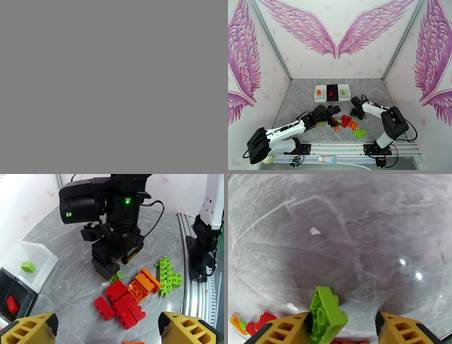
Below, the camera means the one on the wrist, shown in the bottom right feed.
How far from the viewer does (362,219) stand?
2.45 inches

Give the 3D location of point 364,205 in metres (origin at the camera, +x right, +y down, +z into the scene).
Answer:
(0.012, -0.030, 0.059)

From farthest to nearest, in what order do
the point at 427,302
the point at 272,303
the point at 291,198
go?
1. the point at 272,303
2. the point at 427,302
3. the point at 291,198

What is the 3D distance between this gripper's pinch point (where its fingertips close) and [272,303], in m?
0.080

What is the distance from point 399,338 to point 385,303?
3.7 cm

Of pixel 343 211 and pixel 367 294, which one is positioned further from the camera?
pixel 367 294

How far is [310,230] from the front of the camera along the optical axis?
68 millimetres

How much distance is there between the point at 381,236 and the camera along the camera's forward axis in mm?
65

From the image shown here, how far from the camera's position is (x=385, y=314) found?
0.260ft

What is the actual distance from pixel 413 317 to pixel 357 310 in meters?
0.063

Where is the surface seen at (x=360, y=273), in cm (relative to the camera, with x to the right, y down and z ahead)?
(1.1, 0.9, 7.6)

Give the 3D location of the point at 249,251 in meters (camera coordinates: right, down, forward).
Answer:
(-0.084, -0.007, 0.079)

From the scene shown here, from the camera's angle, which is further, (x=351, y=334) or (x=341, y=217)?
(x=351, y=334)

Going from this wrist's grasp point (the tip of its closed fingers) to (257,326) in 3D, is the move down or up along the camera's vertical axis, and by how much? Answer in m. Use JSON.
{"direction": "down", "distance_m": 0.030}

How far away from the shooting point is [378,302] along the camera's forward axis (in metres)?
0.085

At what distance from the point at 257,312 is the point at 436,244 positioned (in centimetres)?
22.0

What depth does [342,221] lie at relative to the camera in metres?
0.064

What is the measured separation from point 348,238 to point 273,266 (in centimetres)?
6.3

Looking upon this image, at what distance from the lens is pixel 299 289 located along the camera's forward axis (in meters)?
0.088

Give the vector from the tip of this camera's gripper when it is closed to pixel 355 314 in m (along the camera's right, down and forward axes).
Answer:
(0.009, -0.001, 0.003)

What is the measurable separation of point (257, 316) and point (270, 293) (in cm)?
8.8

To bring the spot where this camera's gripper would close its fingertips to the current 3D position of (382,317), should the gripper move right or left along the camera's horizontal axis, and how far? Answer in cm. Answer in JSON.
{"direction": "right", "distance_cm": 2.8}

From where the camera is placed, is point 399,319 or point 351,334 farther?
point 351,334

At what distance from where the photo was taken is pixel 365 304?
0.086 meters

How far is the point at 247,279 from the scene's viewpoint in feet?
0.311

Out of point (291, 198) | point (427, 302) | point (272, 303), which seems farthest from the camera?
point (272, 303)

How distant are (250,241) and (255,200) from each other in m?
0.036
